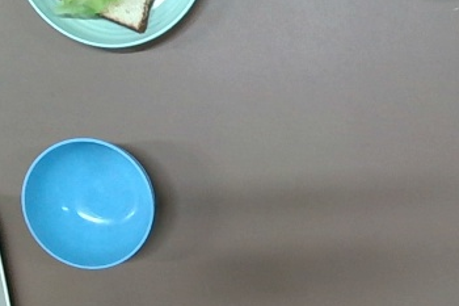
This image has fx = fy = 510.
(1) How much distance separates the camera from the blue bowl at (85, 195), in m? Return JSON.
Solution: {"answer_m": 0.546}
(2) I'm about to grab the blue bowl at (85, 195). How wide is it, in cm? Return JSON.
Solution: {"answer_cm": 13.0}
